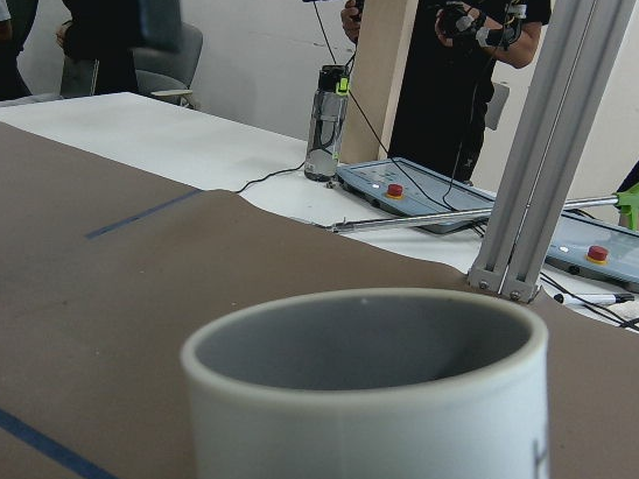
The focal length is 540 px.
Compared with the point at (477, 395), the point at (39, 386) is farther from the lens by eleven inches.
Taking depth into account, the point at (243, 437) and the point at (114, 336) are fifteen inches apart.
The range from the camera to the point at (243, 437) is three inches.
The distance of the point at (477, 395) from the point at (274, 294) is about seventeen inches.
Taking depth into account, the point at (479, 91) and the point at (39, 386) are fifty-four inches apart.
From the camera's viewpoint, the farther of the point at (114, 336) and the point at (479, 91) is the point at (479, 91).
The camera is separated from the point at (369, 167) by forty-six inches.
